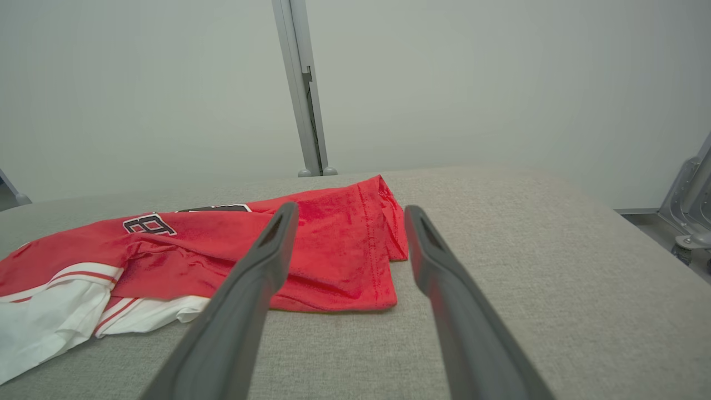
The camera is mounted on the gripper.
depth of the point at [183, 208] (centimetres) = 38.7
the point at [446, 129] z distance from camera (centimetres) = 67.7
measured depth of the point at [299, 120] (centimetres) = 68.6
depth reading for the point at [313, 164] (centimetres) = 74.9
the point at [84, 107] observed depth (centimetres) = 67.9
